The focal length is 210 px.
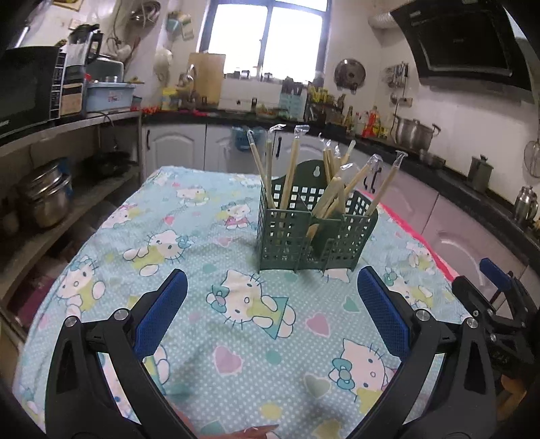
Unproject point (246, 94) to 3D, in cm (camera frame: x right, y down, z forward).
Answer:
(-19.4, -99.7, 150.5)

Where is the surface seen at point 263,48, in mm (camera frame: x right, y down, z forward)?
(-58, -1477, 1402)

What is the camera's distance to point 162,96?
1.34m

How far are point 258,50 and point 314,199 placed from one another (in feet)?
5.88

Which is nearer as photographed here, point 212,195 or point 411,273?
point 411,273

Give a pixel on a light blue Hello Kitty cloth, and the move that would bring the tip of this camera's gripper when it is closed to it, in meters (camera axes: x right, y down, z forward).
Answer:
(236, 304), offset (-0.042, 0.078, 0.116)

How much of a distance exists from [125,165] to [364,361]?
1.30 m

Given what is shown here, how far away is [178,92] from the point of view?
4.151 ft

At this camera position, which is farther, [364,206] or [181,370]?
[364,206]

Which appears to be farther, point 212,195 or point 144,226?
point 212,195

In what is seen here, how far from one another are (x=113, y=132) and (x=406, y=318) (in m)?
1.54

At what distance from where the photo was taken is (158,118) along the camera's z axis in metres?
1.02

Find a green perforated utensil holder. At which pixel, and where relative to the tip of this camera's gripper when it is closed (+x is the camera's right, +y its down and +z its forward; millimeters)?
[314,233], offset (64, -9, 163)

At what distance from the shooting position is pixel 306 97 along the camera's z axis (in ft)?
5.07

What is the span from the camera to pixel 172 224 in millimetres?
380

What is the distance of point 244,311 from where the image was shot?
23.8cm

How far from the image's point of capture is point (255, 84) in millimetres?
1479

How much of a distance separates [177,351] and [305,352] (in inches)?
5.54

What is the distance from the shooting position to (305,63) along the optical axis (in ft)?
4.90
